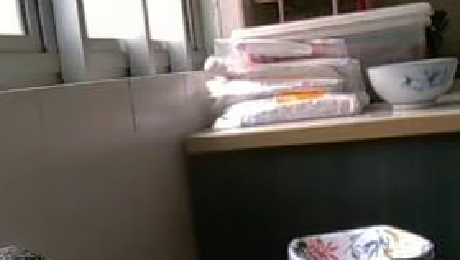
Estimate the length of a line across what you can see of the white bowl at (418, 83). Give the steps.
Actual span ≈ 9.8 cm
Endpoints: (373, 89), (451, 80)
Span in pixels = √((451 − 373)² + (89 − 80)²) = 79 px
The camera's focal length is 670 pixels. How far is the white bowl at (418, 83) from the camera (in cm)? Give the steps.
Depth = focal length × actual span / span in pixels = 670 × 9.8 / 79 = 83.1 cm
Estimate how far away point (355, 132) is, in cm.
82.1
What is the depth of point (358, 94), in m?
0.901
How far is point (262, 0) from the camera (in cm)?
134.0
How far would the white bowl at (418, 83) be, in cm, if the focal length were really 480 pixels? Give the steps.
Depth = focal length × actual span / span in pixels = 480 × 9.8 / 79 = 59.5 cm
